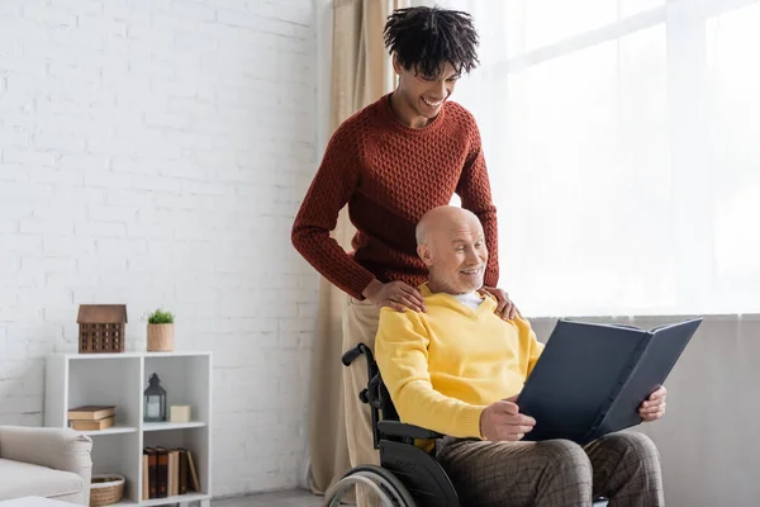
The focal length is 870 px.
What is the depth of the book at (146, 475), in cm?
381.4
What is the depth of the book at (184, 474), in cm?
396.7
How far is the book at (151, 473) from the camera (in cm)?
385.2
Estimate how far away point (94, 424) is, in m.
3.703
